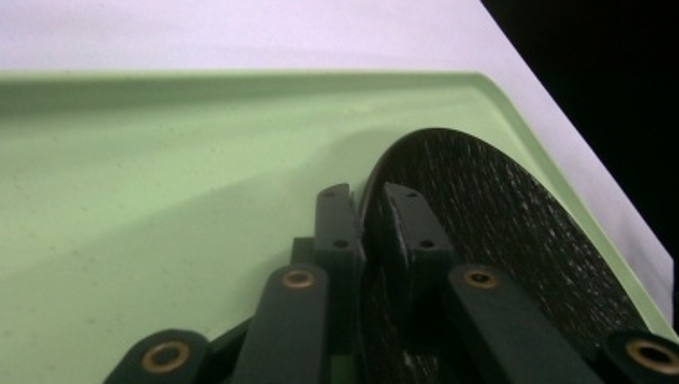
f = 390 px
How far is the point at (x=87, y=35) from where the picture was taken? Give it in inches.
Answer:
4.5 inches
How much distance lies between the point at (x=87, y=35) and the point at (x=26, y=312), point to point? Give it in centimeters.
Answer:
8.4 centimeters
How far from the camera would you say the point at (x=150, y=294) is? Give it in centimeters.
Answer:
8.8 centimeters
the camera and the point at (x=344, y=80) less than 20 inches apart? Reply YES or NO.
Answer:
YES
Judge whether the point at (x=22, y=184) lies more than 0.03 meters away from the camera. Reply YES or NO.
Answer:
YES
